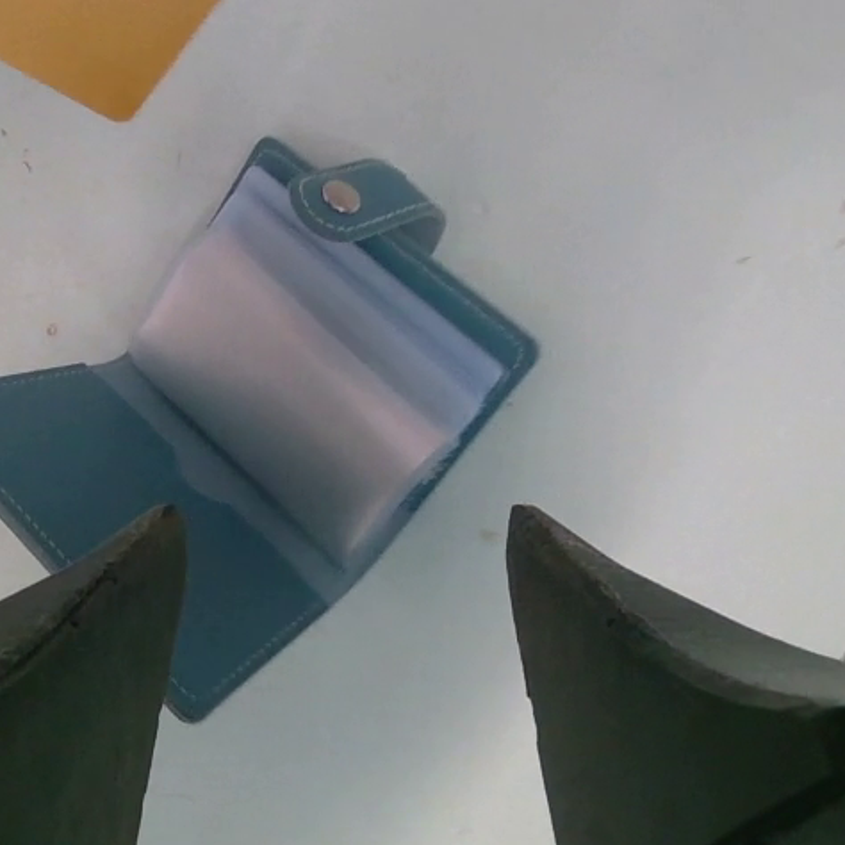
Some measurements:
Hooking the orange-tan credit card at (95, 45) and towing it rightward across the picture would take it which way, away from the centre or toward the centre? -> toward the centre
Which side edge, left or right, would the orange-tan credit card at (95, 45) leave the frame through if it took the shortest horizontal path out? -> left
